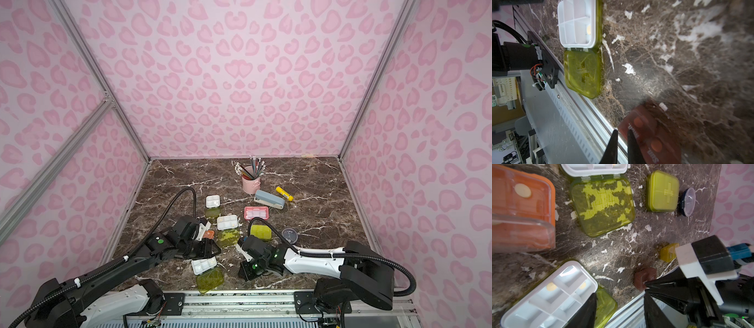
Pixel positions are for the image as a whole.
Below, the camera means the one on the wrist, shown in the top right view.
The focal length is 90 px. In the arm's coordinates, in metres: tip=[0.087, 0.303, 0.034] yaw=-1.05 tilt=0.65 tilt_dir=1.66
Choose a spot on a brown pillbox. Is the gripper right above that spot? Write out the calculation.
Brown pillbox: pixel (648, 135)
Where the gripper would land: (624, 132)
Gap right in the image ≈ 0.024 m
Gap up in the image ≈ 0.005 m, after correcting for the viewing angle (in raw pixels, the point is below the landing spot)
Image right, in the arm's axes = (cos(yaw), sin(yaw)) = (cos(-1.05), sin(-1.05)) = (0.498, -0.867)
Image up, in the arm's axes = (-sin(yaw), cos(yaw)) = (0.867, 0.498)
Move = gap right × image right + gap up × image up = 0.024 × (0.498, -0.867) + 0.005 × (0.867, 0.498) = (0.016, -0.018) m
New position = tip + move = (0.087, 0.303) + (0.016, -0.018) = (0.103, 0.285) m
Distance to move = √(0.016² + (-0.018)²) = 0.024 m
Lined up (within 0.02 m)? 0.024 ≥ 0.02, so no
